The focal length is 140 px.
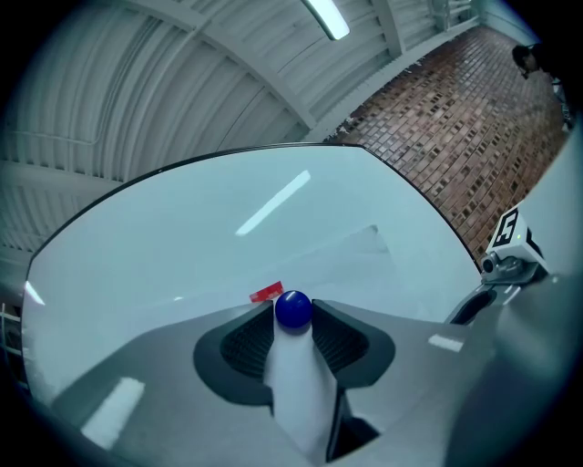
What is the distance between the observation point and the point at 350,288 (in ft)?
0.447

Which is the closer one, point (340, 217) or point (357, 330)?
point (357, 330)

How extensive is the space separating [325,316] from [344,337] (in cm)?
2.1

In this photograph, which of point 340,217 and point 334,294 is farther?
point 340,217

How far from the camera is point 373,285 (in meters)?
0.140

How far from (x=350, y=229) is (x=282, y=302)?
13.5cm

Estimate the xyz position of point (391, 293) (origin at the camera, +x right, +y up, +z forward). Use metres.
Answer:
(0.121, -0.074, 0.136)

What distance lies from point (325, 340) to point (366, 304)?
7.8 cm

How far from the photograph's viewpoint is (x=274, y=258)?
14.8 cm

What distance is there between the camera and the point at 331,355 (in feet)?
0.224

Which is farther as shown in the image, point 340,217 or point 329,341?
point 340,217

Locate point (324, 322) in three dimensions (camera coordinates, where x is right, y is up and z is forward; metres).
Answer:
(0.022, -0.058, 0.078)

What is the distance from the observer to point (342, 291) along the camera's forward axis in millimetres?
134

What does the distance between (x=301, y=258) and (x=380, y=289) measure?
102mm

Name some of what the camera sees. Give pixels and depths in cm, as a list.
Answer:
- blue magnet [293, 310]: 9.9 cm

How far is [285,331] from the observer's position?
0.106 m

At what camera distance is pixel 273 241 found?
0.161 meters

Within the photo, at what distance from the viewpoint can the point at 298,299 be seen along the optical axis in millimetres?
102
